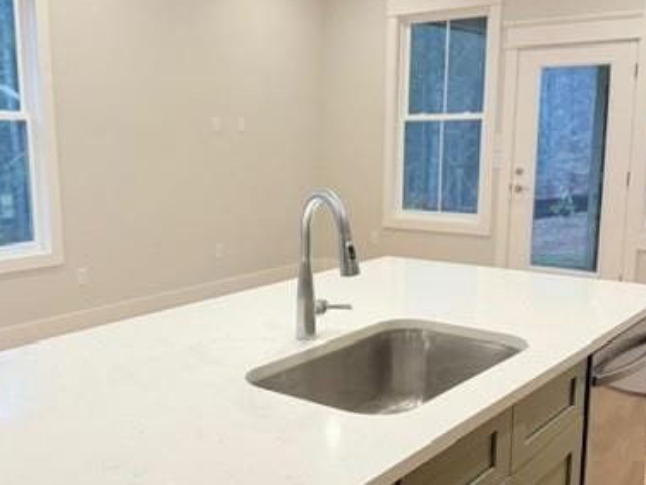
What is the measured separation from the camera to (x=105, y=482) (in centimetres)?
108

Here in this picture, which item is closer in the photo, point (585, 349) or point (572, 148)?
point (585, 349)

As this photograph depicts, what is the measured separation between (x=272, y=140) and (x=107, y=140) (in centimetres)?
176

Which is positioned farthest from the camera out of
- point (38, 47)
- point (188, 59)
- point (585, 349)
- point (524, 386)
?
point (188, 59)

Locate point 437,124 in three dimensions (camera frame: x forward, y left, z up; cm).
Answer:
(658, -98, 102)

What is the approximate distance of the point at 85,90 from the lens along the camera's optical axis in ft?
16.4

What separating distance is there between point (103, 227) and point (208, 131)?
49.2 inches

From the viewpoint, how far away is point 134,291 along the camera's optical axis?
17.9 feet

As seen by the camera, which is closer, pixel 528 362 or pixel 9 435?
pixel 9 435

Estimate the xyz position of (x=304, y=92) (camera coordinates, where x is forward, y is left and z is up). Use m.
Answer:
(6.88, 0.17, 1.37)

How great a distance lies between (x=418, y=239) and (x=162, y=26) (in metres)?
2.81

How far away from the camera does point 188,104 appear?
18.8 ft

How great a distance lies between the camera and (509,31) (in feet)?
19.7

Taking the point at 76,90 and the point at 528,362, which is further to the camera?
the point at 76,90

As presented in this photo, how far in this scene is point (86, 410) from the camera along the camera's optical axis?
53.9 inches

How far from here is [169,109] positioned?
18.4ft

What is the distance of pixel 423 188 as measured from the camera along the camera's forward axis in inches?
264

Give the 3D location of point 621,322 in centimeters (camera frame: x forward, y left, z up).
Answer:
(205, -80, -22)

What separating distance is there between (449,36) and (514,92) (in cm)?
81

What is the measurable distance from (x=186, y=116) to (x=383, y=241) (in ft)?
7.18

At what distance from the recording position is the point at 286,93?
21.9 feet

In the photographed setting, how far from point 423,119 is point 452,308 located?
4.65 metres

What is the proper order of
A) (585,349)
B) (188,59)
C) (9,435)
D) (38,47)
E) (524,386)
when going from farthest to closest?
1. (188,59)
2. (38,47)
3. (585,349)
4. (524,386)
5. (9,435)
